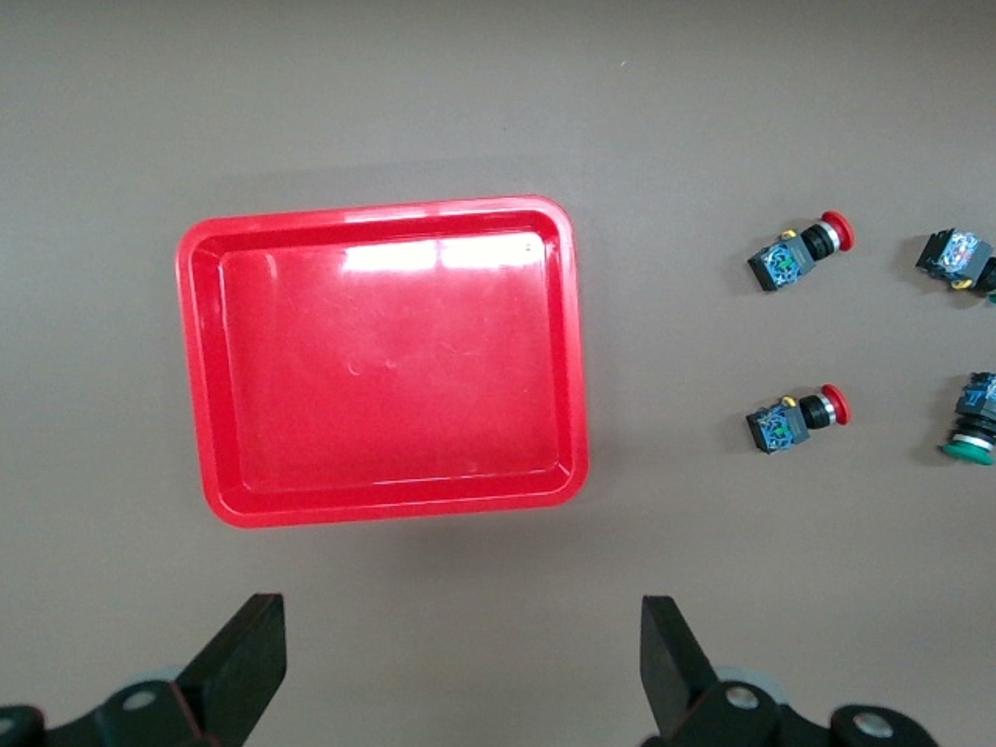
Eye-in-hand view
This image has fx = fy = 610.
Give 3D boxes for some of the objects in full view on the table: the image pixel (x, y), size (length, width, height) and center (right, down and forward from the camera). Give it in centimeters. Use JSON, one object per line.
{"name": "red plastic tray", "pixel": [413, 360], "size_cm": [32.9, 26.0, 3.4], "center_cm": [-9.5, -0.7, 52.3]}

